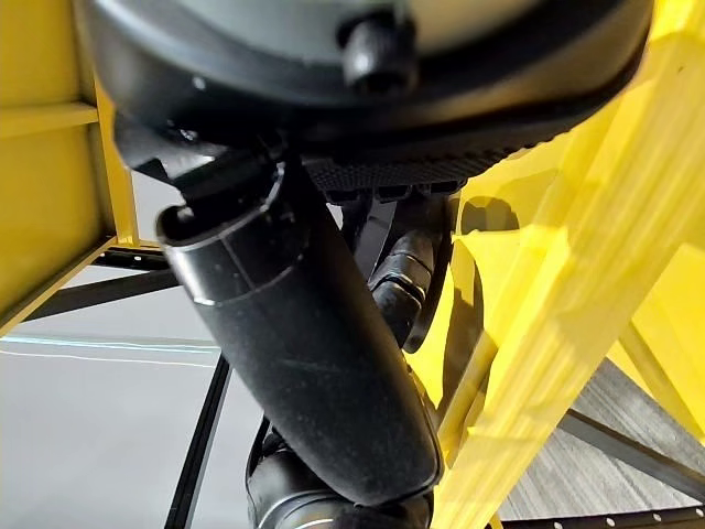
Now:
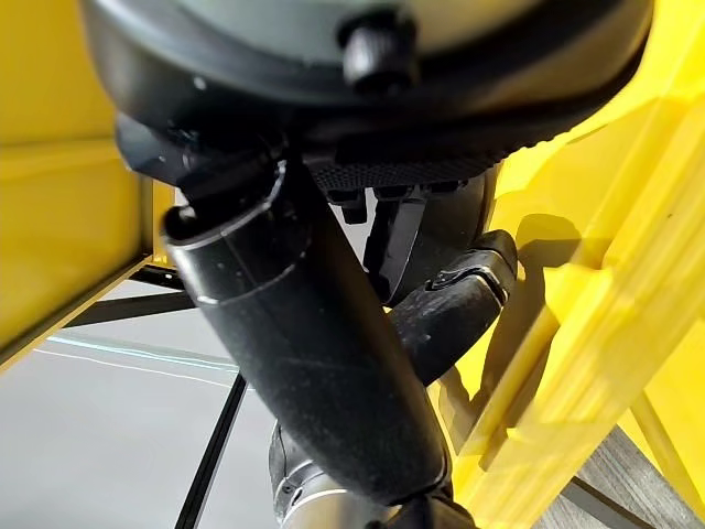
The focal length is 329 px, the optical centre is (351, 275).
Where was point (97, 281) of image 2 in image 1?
[56, 269]
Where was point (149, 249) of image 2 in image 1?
[112, 230]
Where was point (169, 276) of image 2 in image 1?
[138, 258]
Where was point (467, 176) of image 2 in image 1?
on the gripper
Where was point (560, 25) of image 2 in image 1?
on the gripper
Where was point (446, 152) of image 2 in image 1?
on the gripper
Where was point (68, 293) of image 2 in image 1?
[25, 283]
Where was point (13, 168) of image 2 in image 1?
out of view
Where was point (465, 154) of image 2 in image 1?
on the gripper
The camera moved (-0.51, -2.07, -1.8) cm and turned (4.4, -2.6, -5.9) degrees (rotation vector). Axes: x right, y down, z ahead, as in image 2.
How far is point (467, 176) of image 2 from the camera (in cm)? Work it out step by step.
Same point in image 1: it moves with the camera, so can't triangulate
Depth by eye ≈ 7.6 cm
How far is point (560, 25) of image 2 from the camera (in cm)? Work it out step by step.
Same point in image 1: it moves with the camera, so can't triangulate
Depth by eye ≈ 4.2 cm
